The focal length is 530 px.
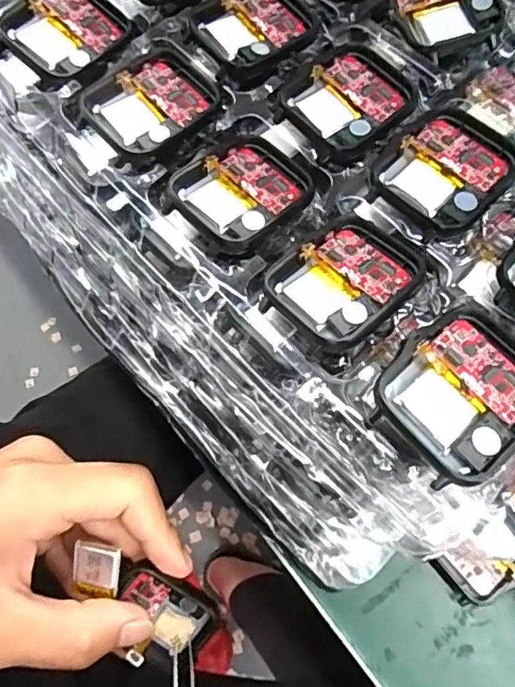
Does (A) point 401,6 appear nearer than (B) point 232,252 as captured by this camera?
No

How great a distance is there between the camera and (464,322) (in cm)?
15.4

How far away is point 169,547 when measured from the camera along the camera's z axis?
219 millimetres

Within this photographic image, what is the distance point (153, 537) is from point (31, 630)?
0.051m

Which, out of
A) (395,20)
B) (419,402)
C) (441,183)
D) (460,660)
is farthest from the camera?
(460,660)

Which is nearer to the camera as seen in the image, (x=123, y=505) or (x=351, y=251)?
(x=351, y=251)

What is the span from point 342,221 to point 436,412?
0.223 ft

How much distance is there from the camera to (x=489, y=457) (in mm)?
140

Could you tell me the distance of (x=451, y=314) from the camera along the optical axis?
0.503 feet

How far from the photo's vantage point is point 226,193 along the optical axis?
17.6cm

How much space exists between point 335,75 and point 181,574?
0.668ft

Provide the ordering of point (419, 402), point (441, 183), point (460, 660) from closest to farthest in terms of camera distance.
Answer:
point (419, 402) → point (441, 183) → point (460, 660)

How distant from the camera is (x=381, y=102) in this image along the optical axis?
18.2 cm

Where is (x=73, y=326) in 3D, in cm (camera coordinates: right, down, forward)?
(-35.7, -3.9, 103.2)

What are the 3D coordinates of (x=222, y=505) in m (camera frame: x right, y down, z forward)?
(-0.059, 0.271, 0.943)

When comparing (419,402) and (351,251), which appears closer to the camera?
(419,402)

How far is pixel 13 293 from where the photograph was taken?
1.045 m

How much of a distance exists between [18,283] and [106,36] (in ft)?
3.075

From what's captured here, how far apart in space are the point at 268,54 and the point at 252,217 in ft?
0.225

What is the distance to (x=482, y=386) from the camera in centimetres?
14.8

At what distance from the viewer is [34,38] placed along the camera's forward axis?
0.630ft

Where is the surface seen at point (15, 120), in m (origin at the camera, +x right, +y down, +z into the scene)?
(-0.097, -0.090, 0.203)

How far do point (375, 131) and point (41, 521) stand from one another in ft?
0.598
